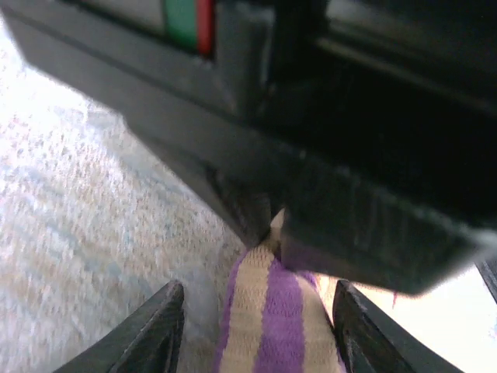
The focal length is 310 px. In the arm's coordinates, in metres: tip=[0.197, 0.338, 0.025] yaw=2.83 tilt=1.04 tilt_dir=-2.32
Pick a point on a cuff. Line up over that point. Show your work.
Cuff: pixel (272, 326)
Where the gripper would land: (248, 299)
Gap right in the picture ≈ 0.007 m
Gap up in the picture ≈ -0.008 m
Picture right, in the arm's axes = (cos(yaw), sin(yaw)) = (cos(2.83), sin(2.83)) = (-0.952, 0.307)
Picture up, in the arm's axes = (-sin(yaw), cos(yaw)) = (-0.307, -0.952)
Move = gap right × picture right + gap up × picture up = 0.007 × (-0.952, 0.307) + (-0.008) × (-0.307, -0.952) = (-0.004, 0.010) m
Goal = tip + move = (0.197, 0.338) + (-0.004, 0.010) = (0.193, 0.348) m
Distance to move = √((-0.004)² + 0.010²) = 0.011 m
Lined up to begin with (within 0.02 m)? 0.011 < 0.02, so yes
